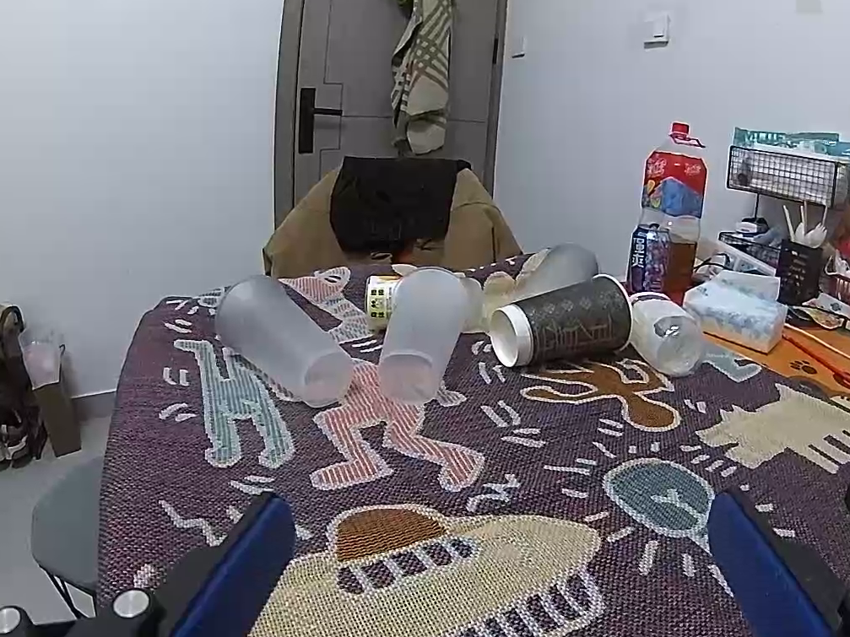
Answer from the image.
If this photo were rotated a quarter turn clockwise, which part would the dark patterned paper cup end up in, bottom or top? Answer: bottom
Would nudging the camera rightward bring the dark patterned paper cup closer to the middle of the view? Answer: yes
